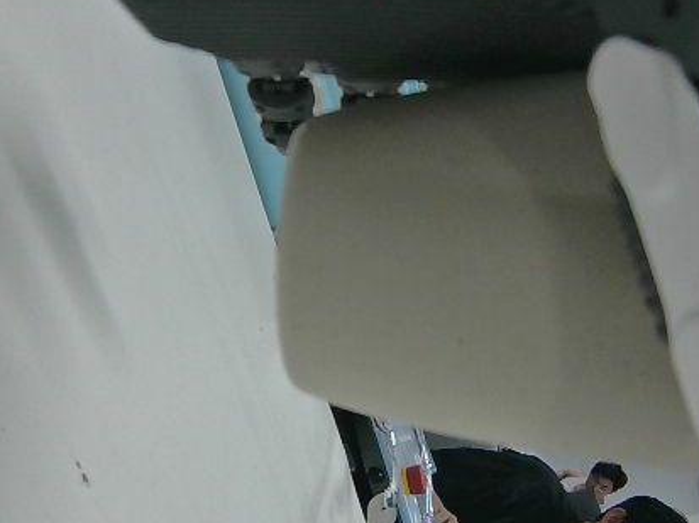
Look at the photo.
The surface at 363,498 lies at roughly 73.0 centimetres from the camera.
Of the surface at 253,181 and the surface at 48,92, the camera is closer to the surface at 48,92.
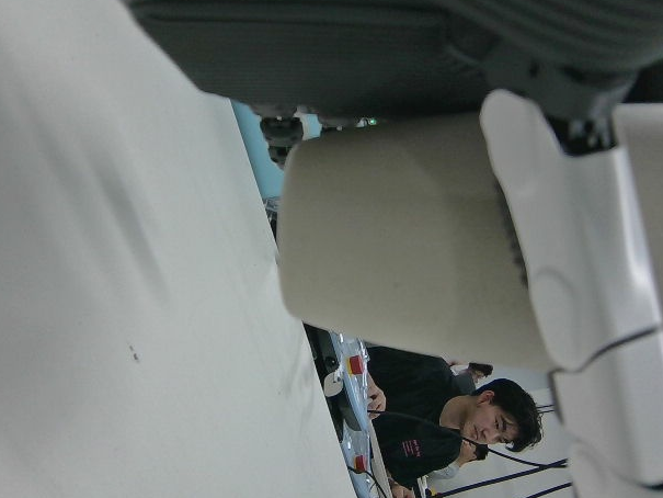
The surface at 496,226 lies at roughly 10.0 centimetres from the camera.
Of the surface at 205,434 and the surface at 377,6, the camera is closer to the surface at 377,6.
